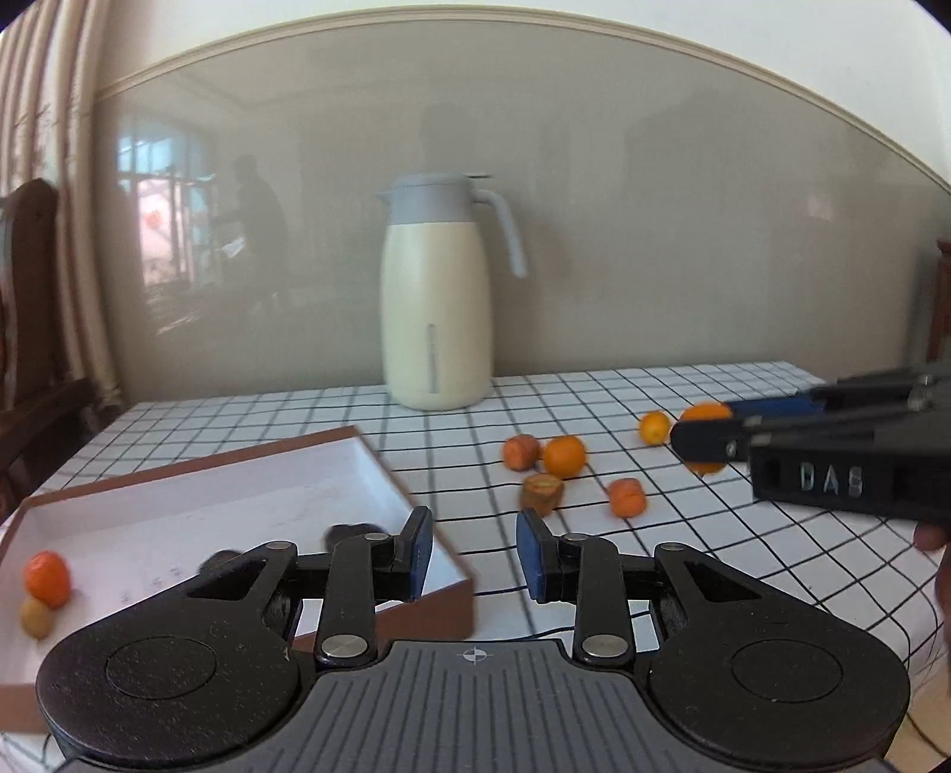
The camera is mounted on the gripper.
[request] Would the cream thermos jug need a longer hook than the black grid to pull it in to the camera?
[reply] Yes.
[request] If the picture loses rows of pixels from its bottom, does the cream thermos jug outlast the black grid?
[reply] Yes.
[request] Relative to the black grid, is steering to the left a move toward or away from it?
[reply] Away from.
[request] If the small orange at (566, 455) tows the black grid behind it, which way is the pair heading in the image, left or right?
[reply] Left.
